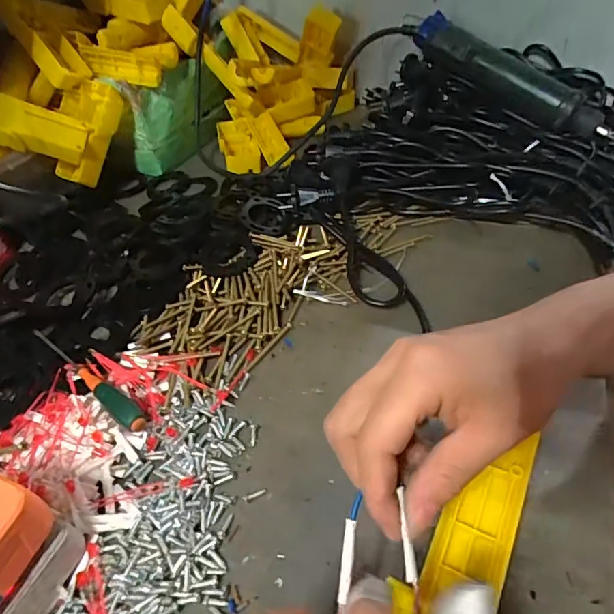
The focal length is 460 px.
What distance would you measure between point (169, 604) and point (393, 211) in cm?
37.8

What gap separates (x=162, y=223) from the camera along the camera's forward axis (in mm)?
485

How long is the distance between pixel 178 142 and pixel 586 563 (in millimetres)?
575

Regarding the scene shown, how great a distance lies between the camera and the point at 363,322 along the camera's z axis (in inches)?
14.79

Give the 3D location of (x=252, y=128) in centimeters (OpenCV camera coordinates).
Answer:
(-7.2, -23.3, 60.6)

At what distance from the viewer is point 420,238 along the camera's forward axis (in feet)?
1.459

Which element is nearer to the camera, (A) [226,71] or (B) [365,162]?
(B) [365,162]

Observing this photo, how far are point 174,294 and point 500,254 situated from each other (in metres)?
0.299

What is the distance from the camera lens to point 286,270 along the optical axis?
0.410 metres

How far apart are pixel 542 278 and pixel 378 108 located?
0.283m

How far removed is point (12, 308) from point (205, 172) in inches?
10.62

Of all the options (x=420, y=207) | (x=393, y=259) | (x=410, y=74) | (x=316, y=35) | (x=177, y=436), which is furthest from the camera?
(x=316, y=35)

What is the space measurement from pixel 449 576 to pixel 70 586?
0.661 feet

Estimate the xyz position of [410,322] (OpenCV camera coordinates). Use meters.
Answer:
(0.082, 0.012, 0.368)

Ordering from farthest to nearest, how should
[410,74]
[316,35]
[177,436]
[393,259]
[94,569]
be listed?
[316,35] > [410,74] > [393,259] > [177,436] > [94,569]

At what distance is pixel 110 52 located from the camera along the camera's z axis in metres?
0.534

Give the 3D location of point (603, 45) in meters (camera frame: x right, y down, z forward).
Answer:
(0.394, -0.348, 0.617)

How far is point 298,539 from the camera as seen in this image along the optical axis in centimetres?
26.1

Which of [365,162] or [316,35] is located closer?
[365,162]

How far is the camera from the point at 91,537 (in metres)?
0.269

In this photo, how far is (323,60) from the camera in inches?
26.19

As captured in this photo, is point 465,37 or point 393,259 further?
point 465,37

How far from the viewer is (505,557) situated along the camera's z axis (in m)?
0.216
